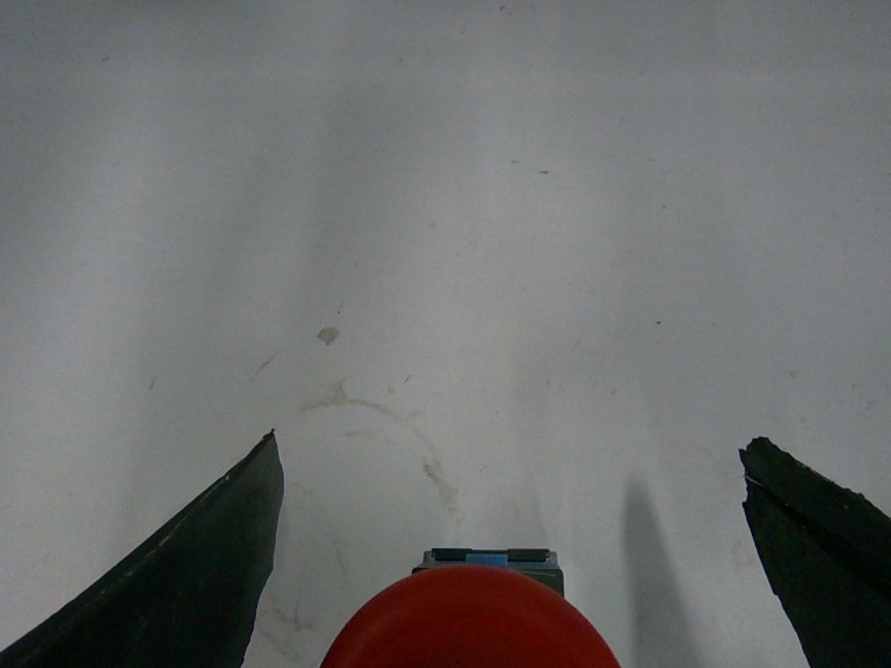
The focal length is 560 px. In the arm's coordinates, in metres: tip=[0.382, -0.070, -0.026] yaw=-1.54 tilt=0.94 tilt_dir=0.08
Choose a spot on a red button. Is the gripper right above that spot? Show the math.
Red button: pixel (472, 624)
Going straight down, the gripper lands at: (507, 500)
Error right in the image ≈ -0.005 m
Error up in the image ≈ -0.023 m
Image right, in the arm's axes = (cos(yaw), sin(yaw)) = (cos(-1.54), sin(-1.54)) = (0.031, -1.000)
Image up, in the arm's axes = (-sin(yaw), cos(yaw)) = (1.000, 0.031)
Move = error right × image right + error up × image up = -0.005 × (0.031, -1.000) + (-0.023) × (1.000, 0.031) = (-0.023, 0.004) m
Target = tip + move = (0.382, -0.070) + (-0.023, 0.004) = (0.359, -0.066) m
Distance to move = √((-0.023)² + 0.004²) = 0.023 m
Lined up (within 0.02 m)? 0.023 ≥ 0.02, so no
